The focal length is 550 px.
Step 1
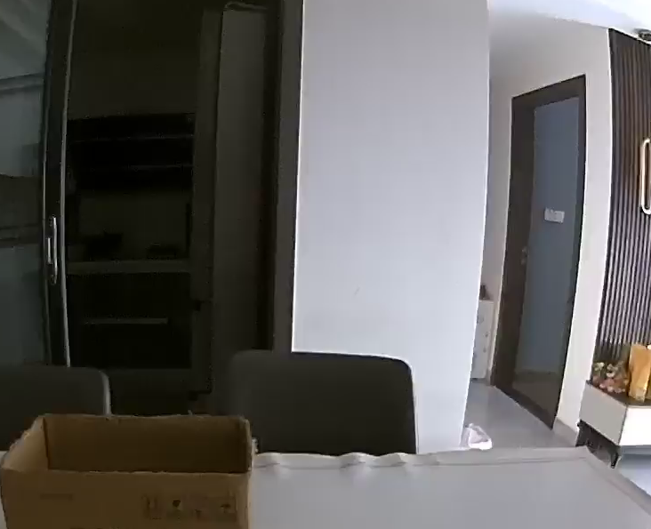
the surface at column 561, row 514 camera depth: 0.65 meters
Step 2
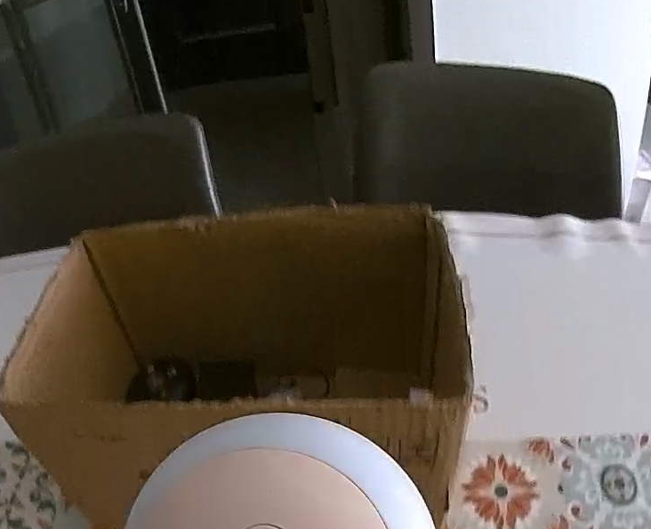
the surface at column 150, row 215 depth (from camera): 0.65 meters
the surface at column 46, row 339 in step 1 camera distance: 1.61 meters
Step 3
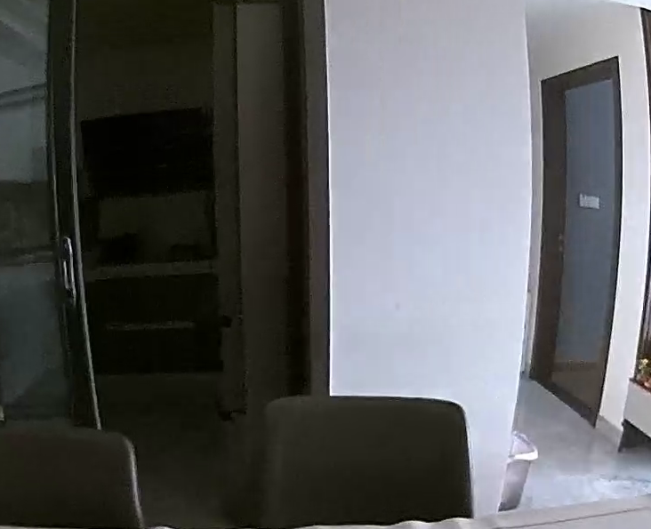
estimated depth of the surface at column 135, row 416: 2.79 meters
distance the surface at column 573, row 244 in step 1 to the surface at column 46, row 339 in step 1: 2.73 meters
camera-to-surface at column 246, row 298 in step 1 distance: 1.81 meters
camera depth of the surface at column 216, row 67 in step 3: 1.64 meters
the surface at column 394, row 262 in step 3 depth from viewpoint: 1.51 meters
